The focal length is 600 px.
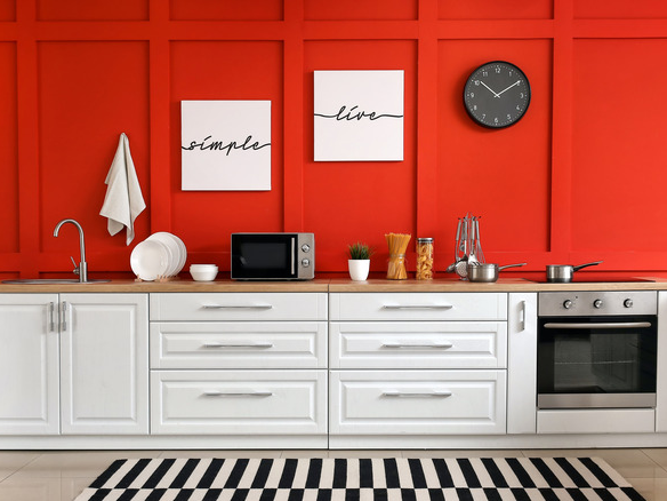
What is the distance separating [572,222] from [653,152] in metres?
0.61

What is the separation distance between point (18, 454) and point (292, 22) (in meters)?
2.66

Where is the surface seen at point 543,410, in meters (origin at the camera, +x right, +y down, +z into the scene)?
(1.03, 0.78, 2.89)

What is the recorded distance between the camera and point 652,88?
3322 millimetres

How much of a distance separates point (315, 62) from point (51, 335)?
6.55 feet

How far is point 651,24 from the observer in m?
3.29

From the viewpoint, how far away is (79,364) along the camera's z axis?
295 cm

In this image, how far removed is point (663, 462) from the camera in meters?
2.76

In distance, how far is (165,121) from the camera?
3.41m

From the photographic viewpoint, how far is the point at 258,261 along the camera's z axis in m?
3.12

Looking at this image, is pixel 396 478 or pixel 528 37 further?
pixel 528 37

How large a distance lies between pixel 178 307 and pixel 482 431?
160 cm

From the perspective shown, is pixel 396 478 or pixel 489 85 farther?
pixel 489 85

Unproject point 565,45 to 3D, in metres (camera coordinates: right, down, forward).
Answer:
(1.31, -1.16, 3.32)

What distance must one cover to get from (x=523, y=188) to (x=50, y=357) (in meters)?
2.65

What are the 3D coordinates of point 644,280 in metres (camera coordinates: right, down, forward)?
(1.60, 0.16, 3.00)

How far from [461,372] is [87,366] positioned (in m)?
1.82

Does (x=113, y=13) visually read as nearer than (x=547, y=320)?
No

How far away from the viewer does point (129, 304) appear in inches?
116

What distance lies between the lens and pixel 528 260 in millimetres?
3368

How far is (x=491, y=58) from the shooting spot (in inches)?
133
